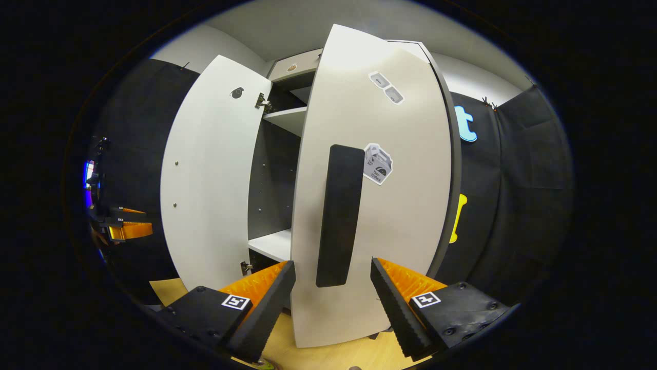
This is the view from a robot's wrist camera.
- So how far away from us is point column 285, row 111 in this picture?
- roughly 16.7 in
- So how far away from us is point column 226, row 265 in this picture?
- roughly 13.6 in
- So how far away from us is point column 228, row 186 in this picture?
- roughly 14.3 in
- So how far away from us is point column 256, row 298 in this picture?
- roughly 3.0 in
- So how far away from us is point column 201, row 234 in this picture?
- roughly 11.4 in
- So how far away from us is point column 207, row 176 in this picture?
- roughly 11.8 in
